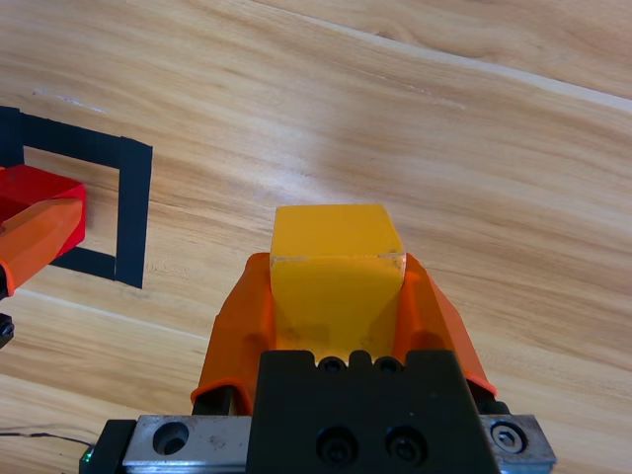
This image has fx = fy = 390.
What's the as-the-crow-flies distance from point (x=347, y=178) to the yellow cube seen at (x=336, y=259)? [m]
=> approximately 0.122 m
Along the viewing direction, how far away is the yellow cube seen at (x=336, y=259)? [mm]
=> approximately 113 mm
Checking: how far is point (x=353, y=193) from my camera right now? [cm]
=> approximately 23.1 cm
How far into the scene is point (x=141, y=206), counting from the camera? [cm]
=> approximately 24.7 cm
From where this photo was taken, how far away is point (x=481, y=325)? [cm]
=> approximately 25.9 cm
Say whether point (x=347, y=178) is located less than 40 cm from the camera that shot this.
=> yes
